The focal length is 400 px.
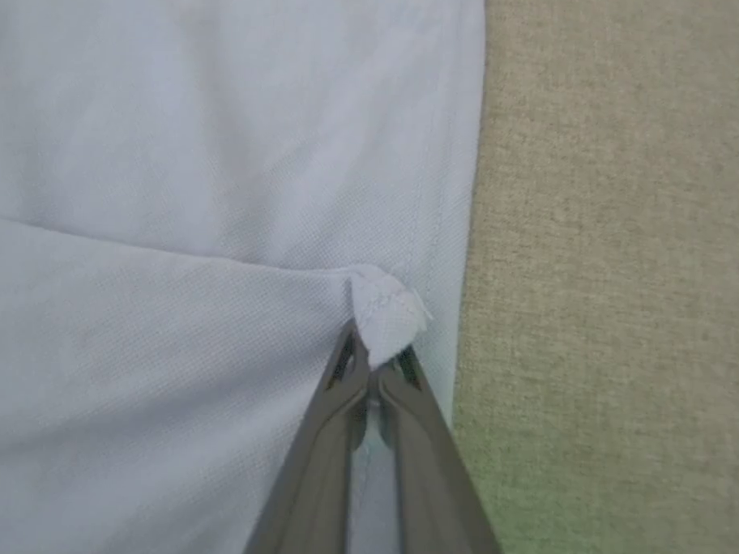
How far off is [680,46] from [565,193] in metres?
0.093

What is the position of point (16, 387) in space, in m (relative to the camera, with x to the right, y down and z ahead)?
(-0.083, 0.026, 0.092)

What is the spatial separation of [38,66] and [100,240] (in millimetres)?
69

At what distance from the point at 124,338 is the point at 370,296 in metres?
0.060

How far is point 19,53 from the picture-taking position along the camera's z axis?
0.408 feet

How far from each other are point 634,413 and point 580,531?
1.31 inches

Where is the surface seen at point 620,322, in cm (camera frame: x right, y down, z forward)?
(7.1, 1.3, 11.2)

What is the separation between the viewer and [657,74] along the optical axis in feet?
0.474

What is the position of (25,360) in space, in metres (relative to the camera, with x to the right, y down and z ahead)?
(-0.082, 0.020, 0.094)

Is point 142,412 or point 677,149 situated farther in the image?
point 677,149

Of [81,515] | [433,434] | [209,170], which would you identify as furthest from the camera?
[209,170]

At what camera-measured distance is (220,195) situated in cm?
10.9

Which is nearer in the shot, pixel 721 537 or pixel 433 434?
pixel 433 434

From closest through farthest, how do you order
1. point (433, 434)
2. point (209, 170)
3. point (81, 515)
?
point (433, 434), point (81, 515), point (209, 170)

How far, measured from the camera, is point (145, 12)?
0.130 meters

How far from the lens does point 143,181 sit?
11.1 centimetres

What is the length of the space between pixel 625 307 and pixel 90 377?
0.141 meters

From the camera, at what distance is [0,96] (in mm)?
118

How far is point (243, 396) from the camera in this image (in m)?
0.097

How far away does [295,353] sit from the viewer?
0.322 ft

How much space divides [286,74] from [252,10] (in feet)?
0.104

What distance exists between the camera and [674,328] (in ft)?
0.369

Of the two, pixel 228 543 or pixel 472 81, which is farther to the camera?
pixel 472 81
